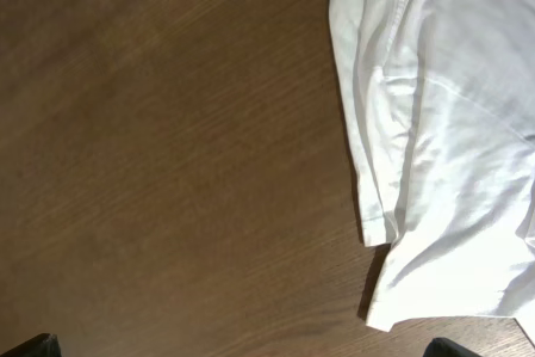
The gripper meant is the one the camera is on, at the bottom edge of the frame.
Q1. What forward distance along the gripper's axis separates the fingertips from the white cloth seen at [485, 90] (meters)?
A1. about 0.225 m

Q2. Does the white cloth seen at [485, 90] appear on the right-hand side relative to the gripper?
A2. yes

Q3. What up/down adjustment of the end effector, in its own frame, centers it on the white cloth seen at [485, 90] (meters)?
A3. up 0.036 m

